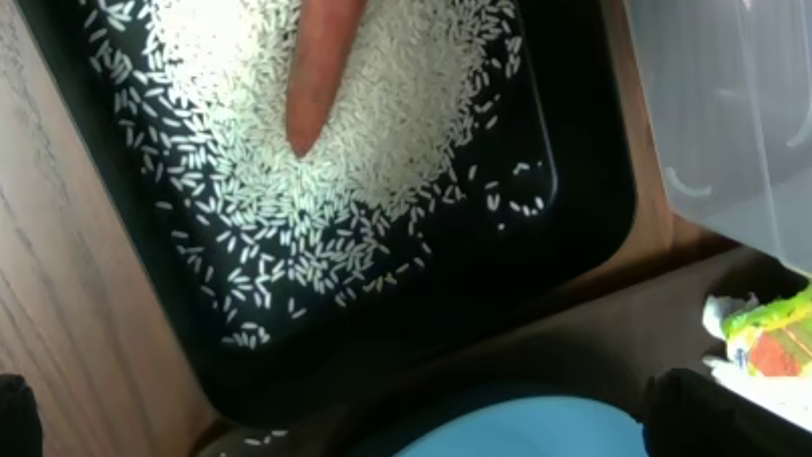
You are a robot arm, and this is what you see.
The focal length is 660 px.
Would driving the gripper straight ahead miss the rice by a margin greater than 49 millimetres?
no
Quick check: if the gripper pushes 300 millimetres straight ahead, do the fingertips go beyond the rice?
yes
